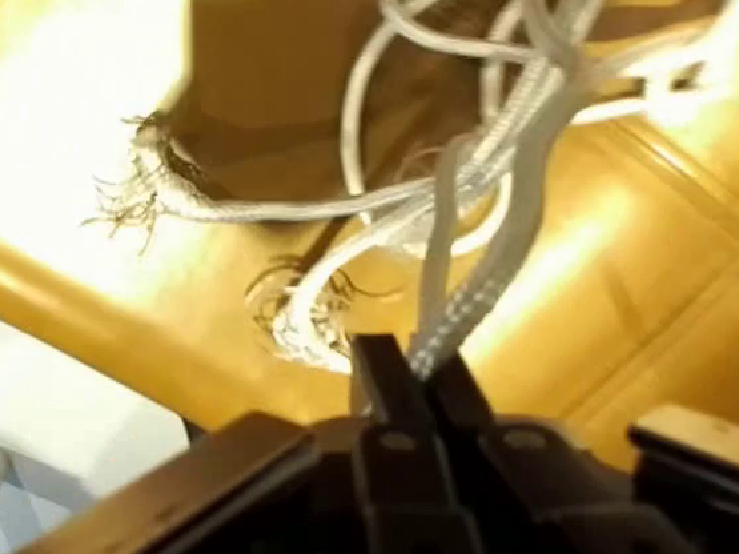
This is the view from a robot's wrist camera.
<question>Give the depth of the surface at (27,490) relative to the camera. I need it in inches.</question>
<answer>53.6 inches.</answer>
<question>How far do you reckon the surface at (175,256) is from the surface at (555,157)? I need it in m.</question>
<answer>0.159 metres.</answer>
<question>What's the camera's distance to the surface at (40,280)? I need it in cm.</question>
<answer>40.8 centimetres.</answer>
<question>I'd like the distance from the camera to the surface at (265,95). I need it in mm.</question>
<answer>384 millimetres.</answer>
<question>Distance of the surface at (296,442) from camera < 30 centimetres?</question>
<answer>Yes.</answer>
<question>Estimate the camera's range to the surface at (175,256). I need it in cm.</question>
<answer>40.8 centimetres.</answer>
